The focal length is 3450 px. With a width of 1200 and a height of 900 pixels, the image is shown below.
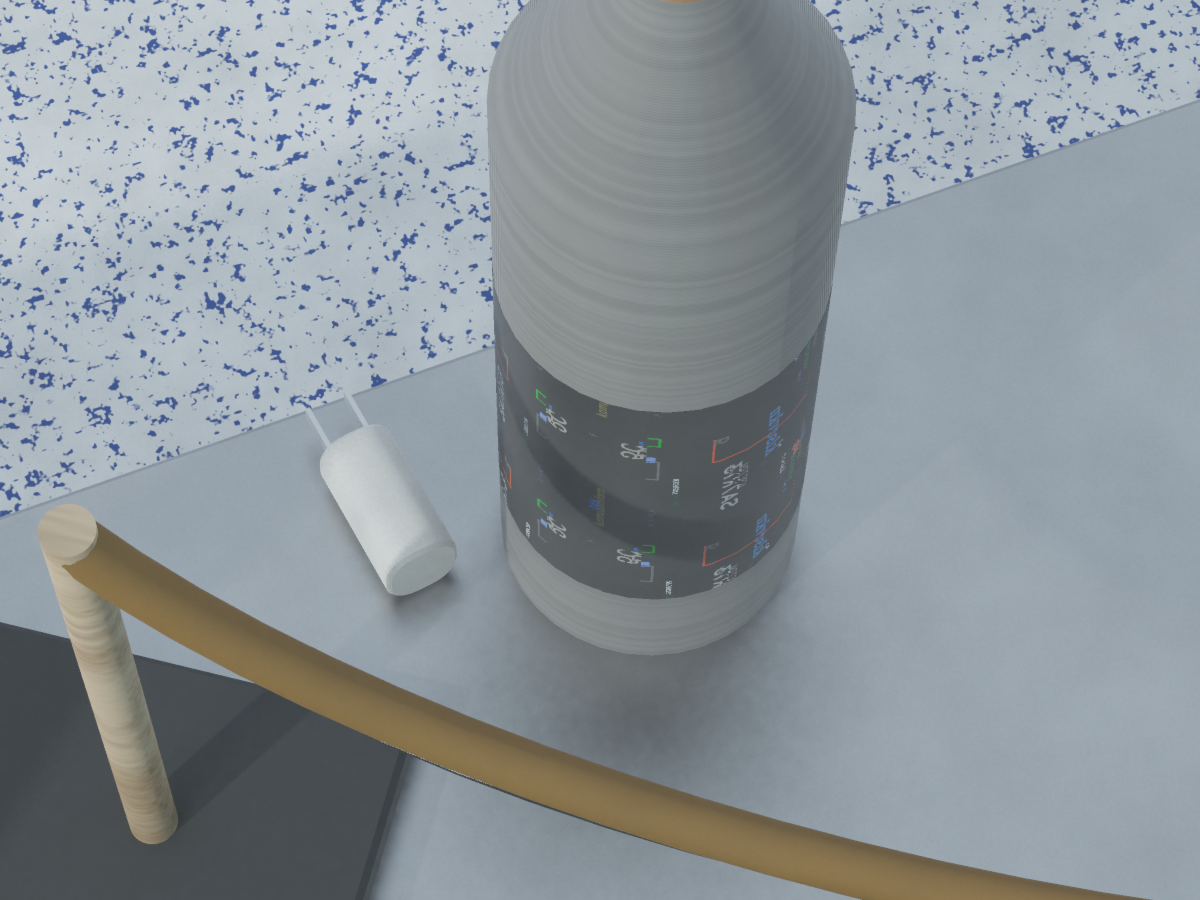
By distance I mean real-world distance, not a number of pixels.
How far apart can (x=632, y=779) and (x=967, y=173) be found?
3.316 ft

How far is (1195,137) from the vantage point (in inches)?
42.88

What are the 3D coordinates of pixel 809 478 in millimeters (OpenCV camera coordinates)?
(63, 9, 1034)

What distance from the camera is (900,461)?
103.7 cm

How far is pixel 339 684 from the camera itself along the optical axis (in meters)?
0.84

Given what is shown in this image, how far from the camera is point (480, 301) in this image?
178.7cm

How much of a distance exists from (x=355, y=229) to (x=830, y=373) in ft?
2.58

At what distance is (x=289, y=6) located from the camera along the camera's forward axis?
1867mm

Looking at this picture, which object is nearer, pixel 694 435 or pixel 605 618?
pixel 694 435

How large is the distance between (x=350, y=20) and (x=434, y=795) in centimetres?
94.1

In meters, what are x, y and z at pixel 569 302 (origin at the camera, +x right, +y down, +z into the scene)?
(-0.007, -0.036, 0.833)

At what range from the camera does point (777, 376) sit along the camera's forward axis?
2.868 feet

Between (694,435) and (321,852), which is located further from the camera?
(321,852)

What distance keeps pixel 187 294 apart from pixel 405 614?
0.80 m

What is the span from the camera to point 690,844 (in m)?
0.86

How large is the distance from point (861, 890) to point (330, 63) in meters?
1.06

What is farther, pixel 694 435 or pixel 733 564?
pixel 733 564

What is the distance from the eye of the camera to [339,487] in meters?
1.01

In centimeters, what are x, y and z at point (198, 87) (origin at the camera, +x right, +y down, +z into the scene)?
(-21.5, -19.4, 184.4)

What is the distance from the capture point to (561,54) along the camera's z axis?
31.01 inches

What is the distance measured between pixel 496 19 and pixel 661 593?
941mm
